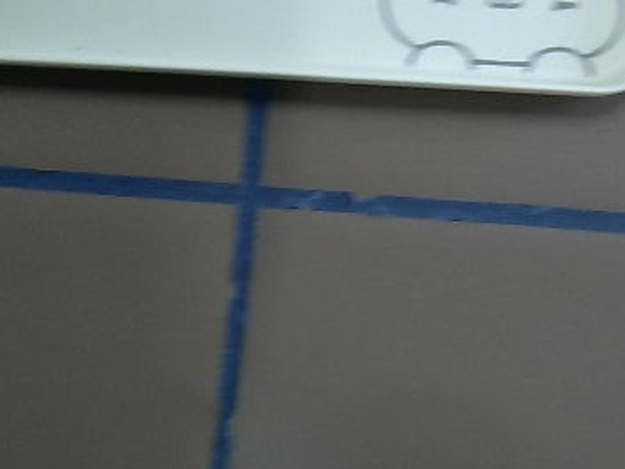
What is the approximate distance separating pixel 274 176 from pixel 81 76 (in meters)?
0.101

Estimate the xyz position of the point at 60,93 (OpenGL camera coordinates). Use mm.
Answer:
(-117, 65, -378)

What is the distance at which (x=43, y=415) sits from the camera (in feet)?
1.191

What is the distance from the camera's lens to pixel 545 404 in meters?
0.361

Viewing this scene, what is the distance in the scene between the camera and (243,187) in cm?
37.3

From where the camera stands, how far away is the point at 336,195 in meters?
0.372

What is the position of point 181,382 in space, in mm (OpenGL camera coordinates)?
(-59, -66, -364)

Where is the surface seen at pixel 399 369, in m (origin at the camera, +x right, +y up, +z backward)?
(0.039, -0.061, -0.363)

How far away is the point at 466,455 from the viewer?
0.359 meters

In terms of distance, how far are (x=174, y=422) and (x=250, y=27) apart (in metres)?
0.184

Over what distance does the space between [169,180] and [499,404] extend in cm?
18.1

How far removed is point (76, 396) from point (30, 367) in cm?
2.4

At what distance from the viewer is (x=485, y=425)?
360 millimetres

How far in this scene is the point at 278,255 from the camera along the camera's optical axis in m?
0.369

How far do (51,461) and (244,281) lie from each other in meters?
0.117

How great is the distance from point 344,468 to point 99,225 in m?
0.156

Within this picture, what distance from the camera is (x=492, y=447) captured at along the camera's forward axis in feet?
1.179

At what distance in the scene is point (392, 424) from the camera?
14.21 inches
